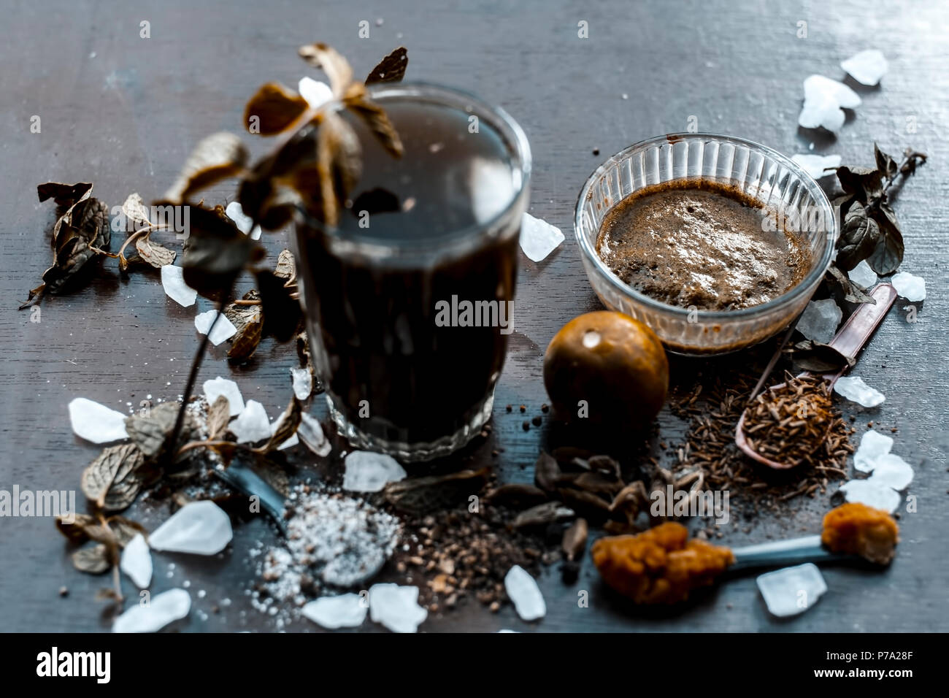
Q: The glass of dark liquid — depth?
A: 0.478 meters
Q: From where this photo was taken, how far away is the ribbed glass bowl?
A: 0.610 meters
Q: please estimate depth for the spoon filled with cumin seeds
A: 0.550 meters
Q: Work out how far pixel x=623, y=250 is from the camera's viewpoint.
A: 0.589 meters
